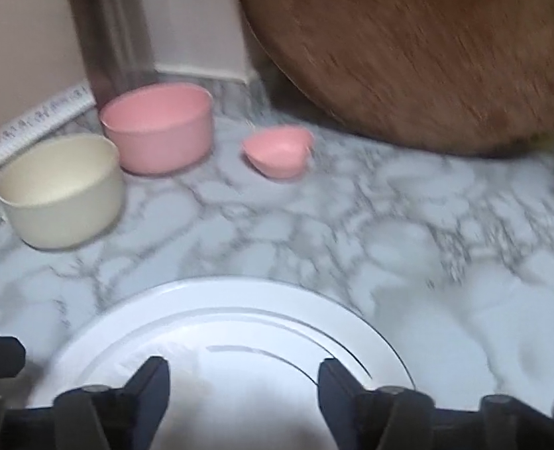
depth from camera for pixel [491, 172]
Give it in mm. 462
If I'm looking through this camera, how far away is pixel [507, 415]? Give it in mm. 82
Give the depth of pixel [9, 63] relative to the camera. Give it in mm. 410
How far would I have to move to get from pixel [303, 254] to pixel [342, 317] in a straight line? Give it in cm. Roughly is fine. 10
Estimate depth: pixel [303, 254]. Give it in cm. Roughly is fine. 38
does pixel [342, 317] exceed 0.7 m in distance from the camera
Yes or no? No
